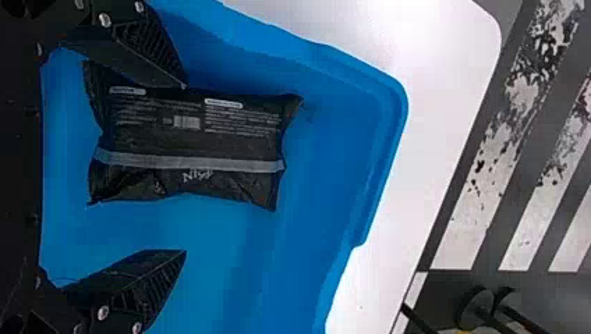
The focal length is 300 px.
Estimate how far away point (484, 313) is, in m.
1.97
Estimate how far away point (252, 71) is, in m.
0.19
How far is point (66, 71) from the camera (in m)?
0.18
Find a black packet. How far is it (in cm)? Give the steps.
Pixel: (190, 141)
Edges: (102, 134), (285, 164)
Size in pixels = √((285 − 102)² + (164 − 134)²) = 185 px
Real size ≈ 11.8 cm
Depth = focal length × real size / size in pixels = 300 × 11.8 / 185 = 19.1 cm
